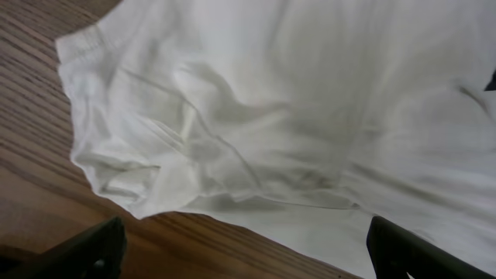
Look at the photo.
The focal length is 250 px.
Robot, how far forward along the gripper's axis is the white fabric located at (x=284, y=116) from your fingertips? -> 10.2 cm
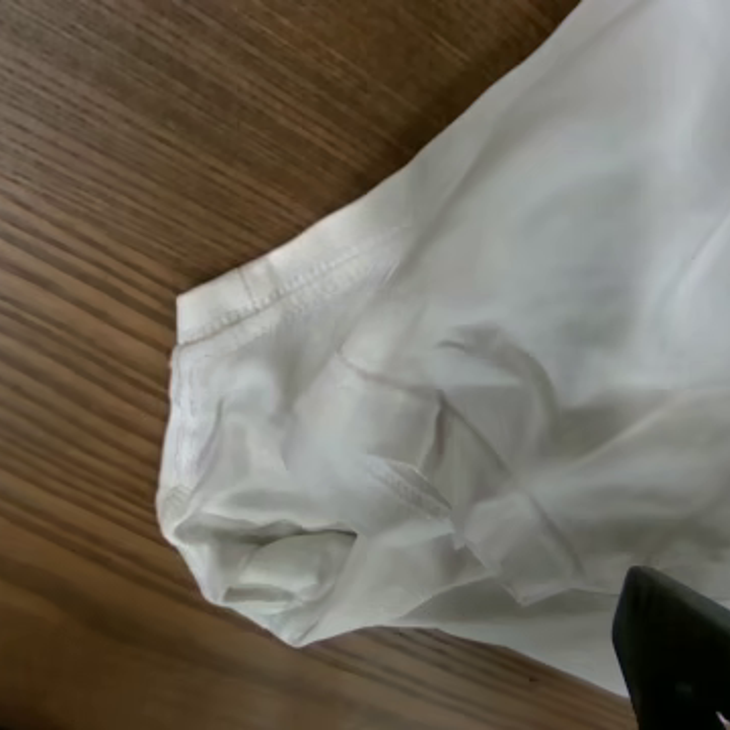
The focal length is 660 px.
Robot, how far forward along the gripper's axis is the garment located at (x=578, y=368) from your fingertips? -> 10.2 cm
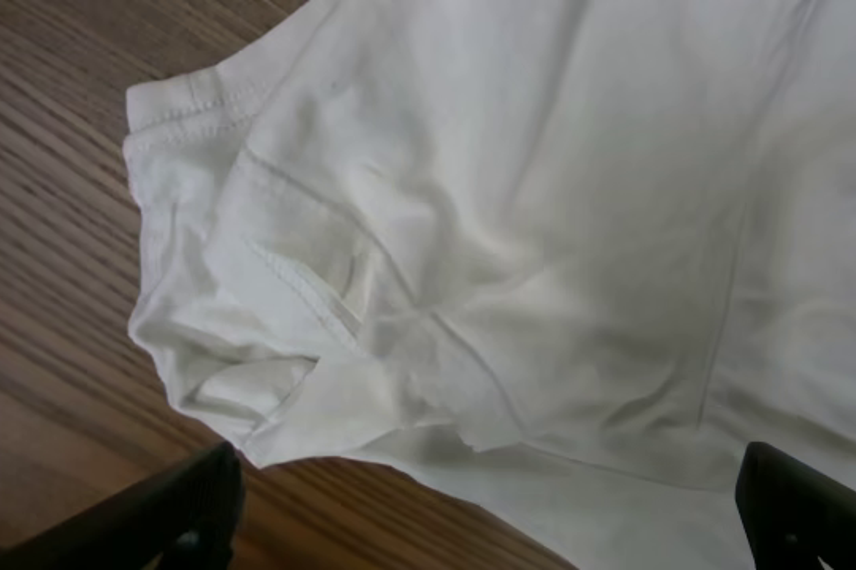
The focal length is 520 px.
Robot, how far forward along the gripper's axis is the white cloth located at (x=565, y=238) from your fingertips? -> 9.5 cm
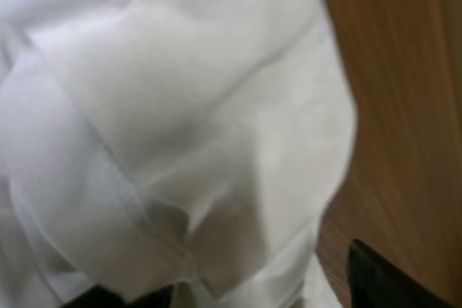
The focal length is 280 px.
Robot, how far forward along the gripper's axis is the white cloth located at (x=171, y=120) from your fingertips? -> 2.1 cm
